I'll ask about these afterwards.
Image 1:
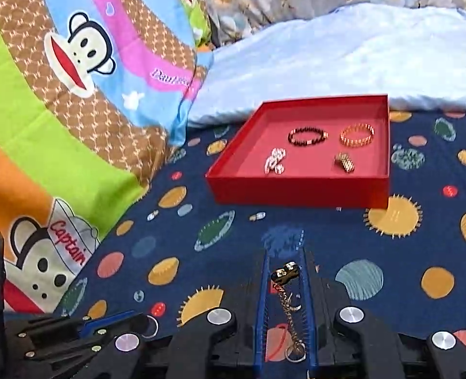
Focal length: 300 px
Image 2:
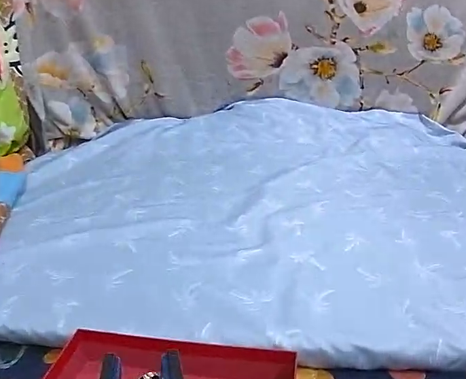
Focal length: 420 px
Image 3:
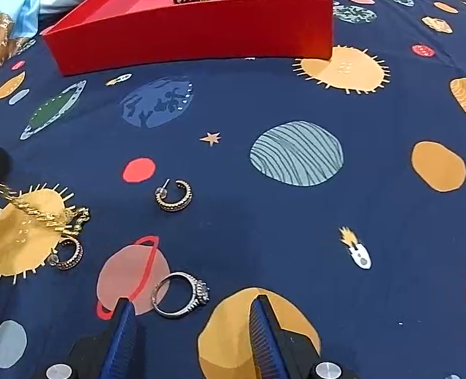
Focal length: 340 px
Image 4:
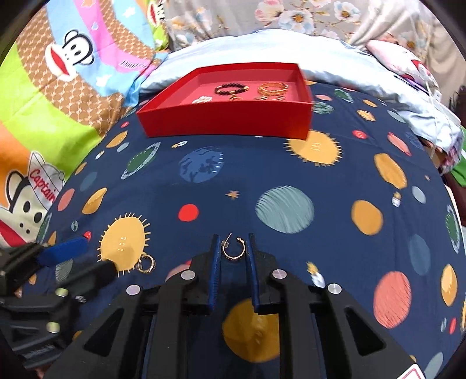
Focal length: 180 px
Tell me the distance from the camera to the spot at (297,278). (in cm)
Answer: 7.5
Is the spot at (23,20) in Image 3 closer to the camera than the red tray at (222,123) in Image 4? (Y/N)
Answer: N
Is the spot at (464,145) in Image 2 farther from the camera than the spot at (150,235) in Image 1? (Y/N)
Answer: Y
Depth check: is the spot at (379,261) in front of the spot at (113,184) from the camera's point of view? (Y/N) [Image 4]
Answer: Y
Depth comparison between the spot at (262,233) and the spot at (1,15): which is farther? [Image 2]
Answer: spot at (1,15)
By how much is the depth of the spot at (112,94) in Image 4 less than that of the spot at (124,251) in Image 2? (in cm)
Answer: 23.3
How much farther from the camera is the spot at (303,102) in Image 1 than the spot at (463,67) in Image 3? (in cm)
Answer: 30.6
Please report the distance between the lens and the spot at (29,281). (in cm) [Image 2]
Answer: 51.7
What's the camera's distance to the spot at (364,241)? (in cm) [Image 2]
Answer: 60.7
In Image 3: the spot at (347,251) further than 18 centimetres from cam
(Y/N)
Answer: N
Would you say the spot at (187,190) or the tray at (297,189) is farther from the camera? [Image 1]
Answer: spot at (187,190)
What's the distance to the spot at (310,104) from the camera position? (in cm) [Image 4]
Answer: 16.2
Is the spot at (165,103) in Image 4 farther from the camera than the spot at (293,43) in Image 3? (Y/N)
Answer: Y
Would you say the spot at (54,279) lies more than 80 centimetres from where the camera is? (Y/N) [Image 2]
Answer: N
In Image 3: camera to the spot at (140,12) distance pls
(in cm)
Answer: 22.4
